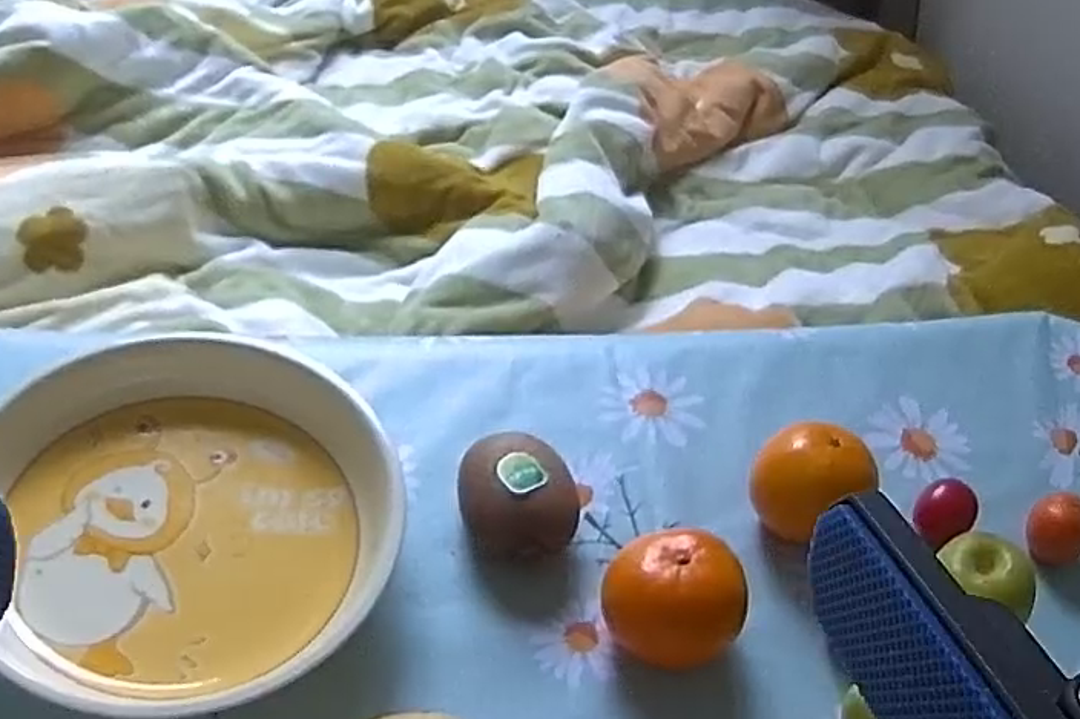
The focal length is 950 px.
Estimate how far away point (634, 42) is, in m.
1.16
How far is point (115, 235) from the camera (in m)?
0.82
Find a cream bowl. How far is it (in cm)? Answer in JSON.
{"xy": [273, 380], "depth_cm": 43.4}
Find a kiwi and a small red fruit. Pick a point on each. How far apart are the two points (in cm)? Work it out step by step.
Kiwi: at (513, 485), depth ≈ 37.3 cm
Small red fruit: at (947, 505), depth ≈ 36.9 cm
Difference in the image plane ≈ 20.4 cm
Depth difference = 37.3 - 36.9 = 0.4 cm
Total distance = sqrt(difference in the image plane^2 + depth difference^2) = sqrt(20.4^2 + 0.4^2) = 20.4 cm
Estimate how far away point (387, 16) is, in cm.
122.5
